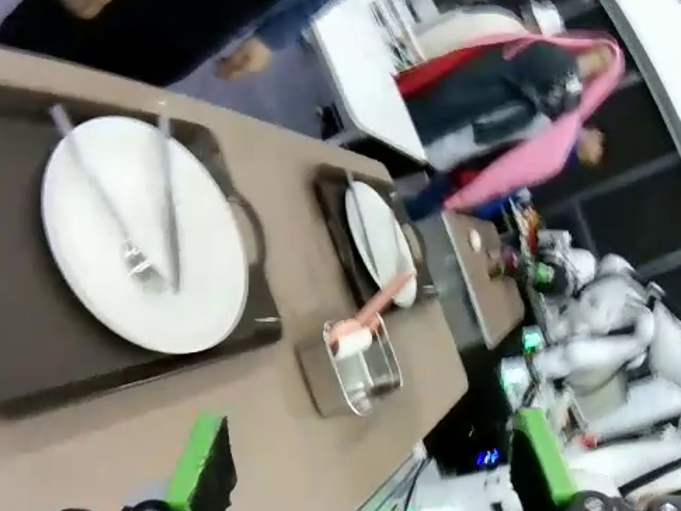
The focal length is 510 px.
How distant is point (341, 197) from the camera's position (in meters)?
0.947

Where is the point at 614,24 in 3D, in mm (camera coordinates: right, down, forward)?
(2335, -2041, 3667)

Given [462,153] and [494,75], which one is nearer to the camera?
[494,75]

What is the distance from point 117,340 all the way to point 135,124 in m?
0.236

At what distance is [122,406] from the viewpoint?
401mm

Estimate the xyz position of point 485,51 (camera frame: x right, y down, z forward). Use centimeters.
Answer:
(57.4, -83.3, 189.8)

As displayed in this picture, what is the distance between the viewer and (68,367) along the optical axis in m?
0.369

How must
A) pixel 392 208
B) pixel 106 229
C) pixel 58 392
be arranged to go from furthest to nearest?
1. pixel 392 208
2. pixel 106 229
3. pixel 58 392

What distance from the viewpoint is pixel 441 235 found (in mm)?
2127

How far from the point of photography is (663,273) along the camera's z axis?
3712 mm

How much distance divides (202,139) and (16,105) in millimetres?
269

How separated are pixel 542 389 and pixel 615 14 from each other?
3427 millimetres

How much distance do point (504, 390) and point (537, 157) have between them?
971 millimetres

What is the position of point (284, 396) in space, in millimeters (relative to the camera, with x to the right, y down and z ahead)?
(-68, 169, 594)

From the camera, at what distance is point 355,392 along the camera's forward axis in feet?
2.403

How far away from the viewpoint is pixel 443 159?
2.111 metres

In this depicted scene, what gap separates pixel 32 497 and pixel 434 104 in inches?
76.55

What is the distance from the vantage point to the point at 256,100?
8.071 ft

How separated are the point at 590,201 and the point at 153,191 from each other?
425.9 centimetres

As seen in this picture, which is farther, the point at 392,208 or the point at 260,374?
the point at 392,208

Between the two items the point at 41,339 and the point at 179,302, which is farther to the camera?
the point at 179,302

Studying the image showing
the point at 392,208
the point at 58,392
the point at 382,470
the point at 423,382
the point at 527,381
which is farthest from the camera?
the point at 527,381

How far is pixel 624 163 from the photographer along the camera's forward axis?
383.7 cm
